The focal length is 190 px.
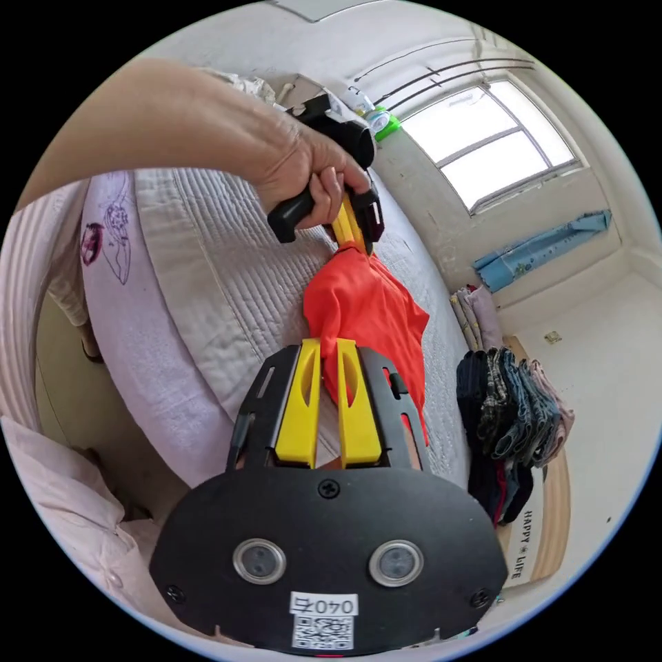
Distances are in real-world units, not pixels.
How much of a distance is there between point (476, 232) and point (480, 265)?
32.2 cm

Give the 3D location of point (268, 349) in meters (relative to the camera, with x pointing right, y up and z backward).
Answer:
(-0.048, -0.010, -0.152)

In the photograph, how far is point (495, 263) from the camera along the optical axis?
1.253 metres

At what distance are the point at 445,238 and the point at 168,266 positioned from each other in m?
2.115

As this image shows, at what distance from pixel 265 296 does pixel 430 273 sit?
125.0 centimetres

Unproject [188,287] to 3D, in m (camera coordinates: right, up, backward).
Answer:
(-0.103, 0.037, -0.119)

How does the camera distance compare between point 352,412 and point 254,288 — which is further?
point 254,288

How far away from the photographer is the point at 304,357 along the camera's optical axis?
0.102 metres

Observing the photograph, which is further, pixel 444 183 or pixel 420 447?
pixel 444 183

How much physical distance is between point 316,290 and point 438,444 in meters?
0.408

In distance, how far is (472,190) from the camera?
3.968 ft

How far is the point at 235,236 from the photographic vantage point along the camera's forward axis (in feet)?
0.521

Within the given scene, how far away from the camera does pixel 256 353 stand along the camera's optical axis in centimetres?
14.4

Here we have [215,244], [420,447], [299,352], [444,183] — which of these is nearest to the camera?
[420,447]

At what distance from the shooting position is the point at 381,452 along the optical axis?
0.198 feet

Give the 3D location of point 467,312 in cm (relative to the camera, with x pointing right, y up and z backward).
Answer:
(115.0, 21.3, -135.0)

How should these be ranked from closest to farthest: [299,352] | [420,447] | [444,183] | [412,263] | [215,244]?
[420,447] < [299,352] < [215,244] < [412,263] < [444,183]

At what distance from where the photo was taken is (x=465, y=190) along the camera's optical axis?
1252mm

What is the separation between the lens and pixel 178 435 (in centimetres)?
9.1

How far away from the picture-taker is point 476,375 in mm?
573

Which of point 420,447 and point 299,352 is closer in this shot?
point 420,447

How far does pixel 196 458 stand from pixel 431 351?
0.557m

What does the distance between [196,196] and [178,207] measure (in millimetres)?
27
